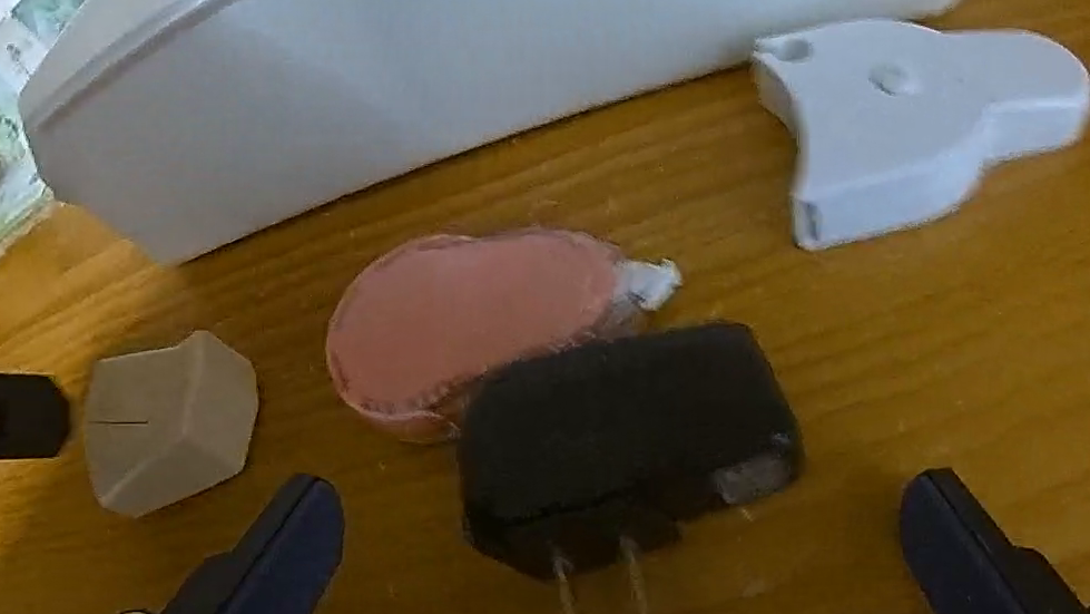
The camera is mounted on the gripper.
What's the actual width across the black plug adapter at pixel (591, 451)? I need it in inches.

The black plug adapter at pixel (591, 451): about 1.5 inches.

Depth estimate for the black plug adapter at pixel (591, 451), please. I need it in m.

Approximately 0.110 metres.

